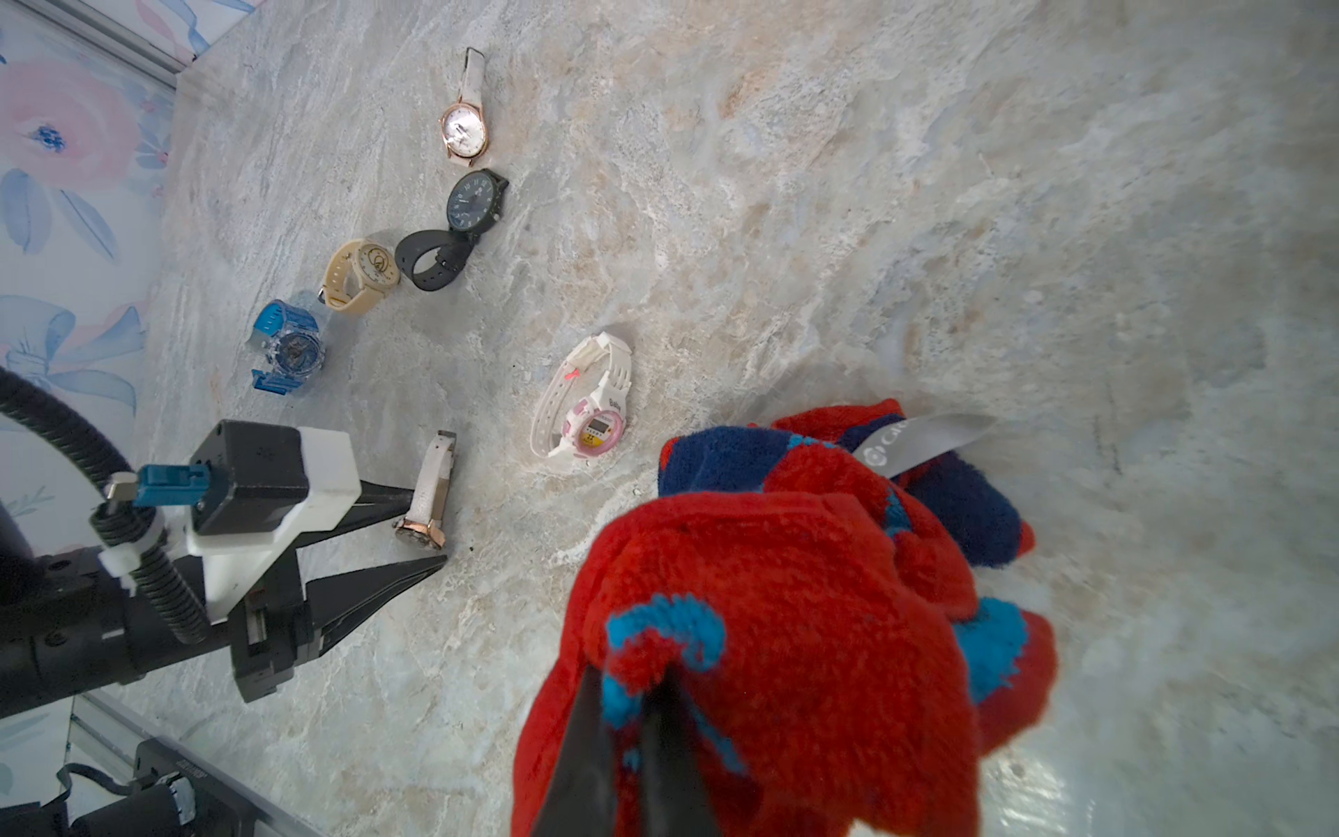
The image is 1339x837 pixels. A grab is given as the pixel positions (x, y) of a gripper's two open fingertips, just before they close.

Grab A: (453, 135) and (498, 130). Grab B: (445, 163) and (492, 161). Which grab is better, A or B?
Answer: A

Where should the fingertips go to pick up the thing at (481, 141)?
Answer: [[437, 157], [512, 121]]

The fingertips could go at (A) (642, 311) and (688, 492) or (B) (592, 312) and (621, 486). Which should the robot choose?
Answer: B

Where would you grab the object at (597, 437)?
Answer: [[572, 488], [612, 315]]

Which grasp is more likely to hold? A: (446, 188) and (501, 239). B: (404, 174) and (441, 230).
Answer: A

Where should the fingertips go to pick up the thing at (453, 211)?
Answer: [[436, 226], [473, 260]]

